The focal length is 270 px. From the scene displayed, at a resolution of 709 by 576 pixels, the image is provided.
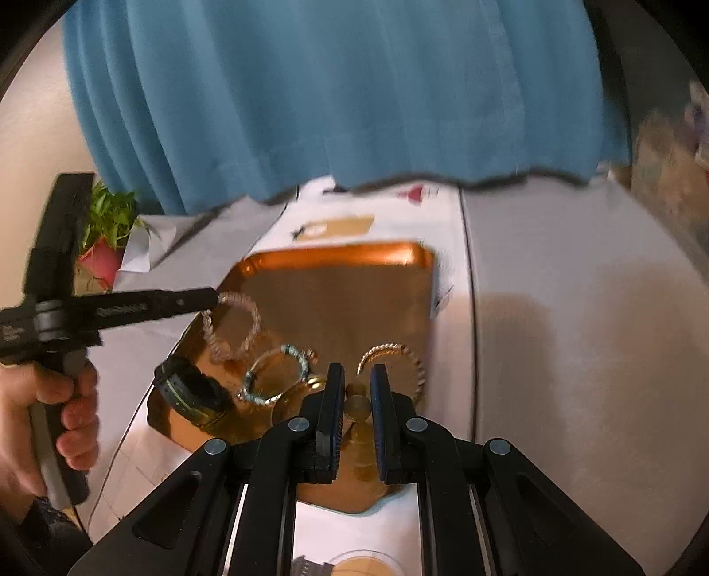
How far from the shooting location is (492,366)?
0.562 ft

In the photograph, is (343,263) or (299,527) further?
(343,263)

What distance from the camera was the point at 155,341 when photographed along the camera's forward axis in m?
0.30

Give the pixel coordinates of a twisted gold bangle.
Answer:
[399,359]

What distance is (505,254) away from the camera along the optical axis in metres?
0.25

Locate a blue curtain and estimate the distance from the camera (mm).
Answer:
(333, 88), 316 mm

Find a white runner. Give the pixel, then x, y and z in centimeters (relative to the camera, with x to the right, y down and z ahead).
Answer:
(448, 212), at (12.6, -11.9, 34.4)

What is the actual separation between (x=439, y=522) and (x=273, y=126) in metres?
0.57

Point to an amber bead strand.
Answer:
(358, 407)

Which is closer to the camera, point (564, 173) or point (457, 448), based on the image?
point (457, 448)

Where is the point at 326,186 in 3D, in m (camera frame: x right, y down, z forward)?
(-0.060, -0.236, 0.531)

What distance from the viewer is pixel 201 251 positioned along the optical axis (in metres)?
0.48

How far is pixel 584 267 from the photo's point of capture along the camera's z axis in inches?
8.07

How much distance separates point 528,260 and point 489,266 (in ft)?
0.15

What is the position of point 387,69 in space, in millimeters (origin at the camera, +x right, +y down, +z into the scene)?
(46, -337, 292)

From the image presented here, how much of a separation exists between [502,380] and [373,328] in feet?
0.37

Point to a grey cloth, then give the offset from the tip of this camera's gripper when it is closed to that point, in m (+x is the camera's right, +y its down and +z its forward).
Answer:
(576,332), offset (0.175, -0.011, 0.034)

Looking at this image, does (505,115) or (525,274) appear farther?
(505,115)

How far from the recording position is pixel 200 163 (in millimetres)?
511

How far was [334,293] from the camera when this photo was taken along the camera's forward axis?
277mm

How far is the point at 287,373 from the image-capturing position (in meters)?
0.21

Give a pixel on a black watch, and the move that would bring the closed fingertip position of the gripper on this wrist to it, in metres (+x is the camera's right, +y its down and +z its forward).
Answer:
(191, 392), offset (-0.121, 0.031, 0.036)

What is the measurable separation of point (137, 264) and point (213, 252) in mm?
301
